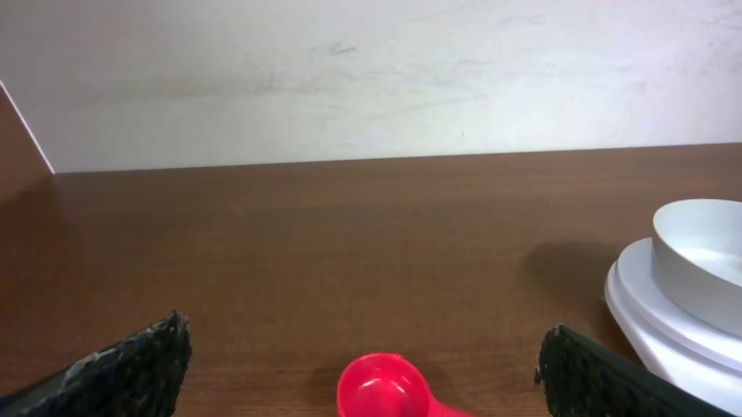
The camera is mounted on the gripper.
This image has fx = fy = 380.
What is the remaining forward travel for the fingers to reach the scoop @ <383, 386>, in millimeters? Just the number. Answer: 102
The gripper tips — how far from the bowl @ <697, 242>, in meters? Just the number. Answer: 0.341
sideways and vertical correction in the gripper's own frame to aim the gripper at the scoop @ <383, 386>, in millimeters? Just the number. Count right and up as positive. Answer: 8, -144
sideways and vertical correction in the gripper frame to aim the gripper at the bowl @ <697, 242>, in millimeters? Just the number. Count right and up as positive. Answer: 268, -87
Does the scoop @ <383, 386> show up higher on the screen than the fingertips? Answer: no
